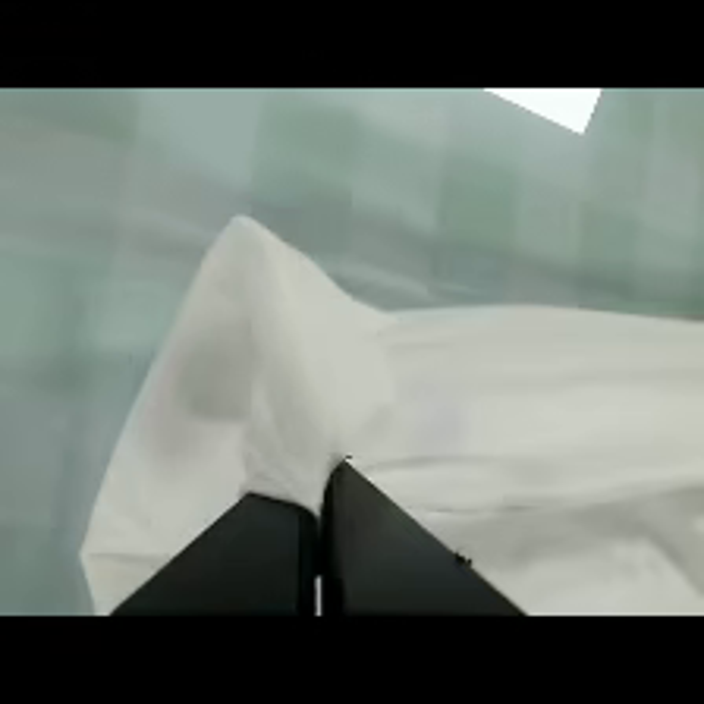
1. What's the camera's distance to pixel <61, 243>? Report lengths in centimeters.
22.2 cm
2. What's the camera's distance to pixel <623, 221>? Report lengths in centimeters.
34.7 cm
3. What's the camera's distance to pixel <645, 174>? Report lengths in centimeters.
35.6 cm
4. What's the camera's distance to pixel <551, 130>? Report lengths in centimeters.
32.6 cm
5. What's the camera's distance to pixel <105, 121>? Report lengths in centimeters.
22.9 cm
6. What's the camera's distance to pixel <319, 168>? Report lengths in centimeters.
26.6 cm
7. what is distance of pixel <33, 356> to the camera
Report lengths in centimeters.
21.7 cm
